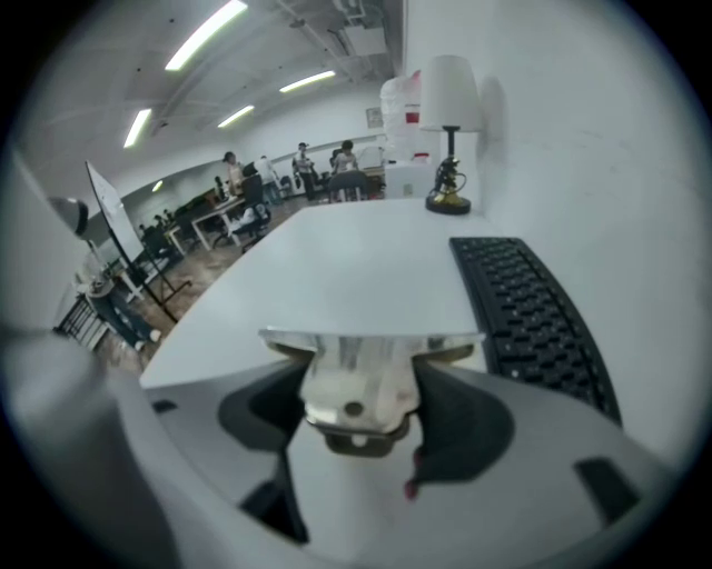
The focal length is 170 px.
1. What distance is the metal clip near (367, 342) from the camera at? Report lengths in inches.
3.8 inches
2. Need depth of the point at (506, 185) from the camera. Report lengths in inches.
9.8 inches
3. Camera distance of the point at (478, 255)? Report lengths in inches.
8.5 inches
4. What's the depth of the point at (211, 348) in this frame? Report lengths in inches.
6.8 inches
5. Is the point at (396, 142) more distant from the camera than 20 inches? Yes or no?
yes
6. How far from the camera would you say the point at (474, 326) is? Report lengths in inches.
6.1 inches
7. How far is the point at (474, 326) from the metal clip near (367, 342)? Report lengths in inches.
5.2 inches
